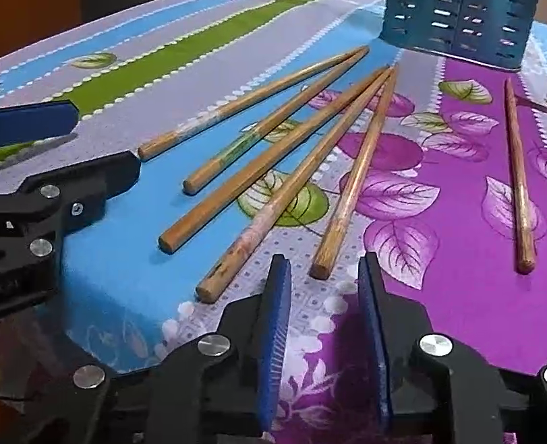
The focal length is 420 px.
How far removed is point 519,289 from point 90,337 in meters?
0.158

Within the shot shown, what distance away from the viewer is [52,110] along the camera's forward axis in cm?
18.2

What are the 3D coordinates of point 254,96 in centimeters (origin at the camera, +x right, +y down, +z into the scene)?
(-1.2, -7.6, 24.4)

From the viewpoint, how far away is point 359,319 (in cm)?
12.8

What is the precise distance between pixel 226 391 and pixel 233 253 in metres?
0.070

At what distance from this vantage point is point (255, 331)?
9.2 centimetres

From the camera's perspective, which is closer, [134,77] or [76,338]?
[76,338]

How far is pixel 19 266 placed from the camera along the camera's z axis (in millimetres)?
97

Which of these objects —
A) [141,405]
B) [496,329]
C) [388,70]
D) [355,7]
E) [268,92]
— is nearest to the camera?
[141,405]

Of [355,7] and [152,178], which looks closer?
[152,178]

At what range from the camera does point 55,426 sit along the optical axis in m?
0.062

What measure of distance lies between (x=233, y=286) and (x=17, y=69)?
0.292 metres

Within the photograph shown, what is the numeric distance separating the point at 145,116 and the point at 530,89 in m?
0.308

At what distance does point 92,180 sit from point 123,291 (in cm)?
4.6

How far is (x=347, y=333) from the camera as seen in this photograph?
0.406 ft

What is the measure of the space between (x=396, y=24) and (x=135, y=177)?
30.2 cm

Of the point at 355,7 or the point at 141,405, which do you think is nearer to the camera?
the point at 141,405

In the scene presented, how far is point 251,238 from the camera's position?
149mm

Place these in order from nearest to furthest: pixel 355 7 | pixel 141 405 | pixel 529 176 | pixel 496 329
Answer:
pixel 141 405, pixel 496 329, pixel 529 176, pixel 355 7

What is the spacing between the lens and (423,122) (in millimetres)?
235

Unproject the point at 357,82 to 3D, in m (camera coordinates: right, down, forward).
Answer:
(0.059, -0.098, 0.278)

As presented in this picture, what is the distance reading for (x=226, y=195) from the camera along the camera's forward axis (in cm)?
16.8

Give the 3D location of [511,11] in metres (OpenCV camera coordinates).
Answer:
(0.214, -0.186, 0.295)
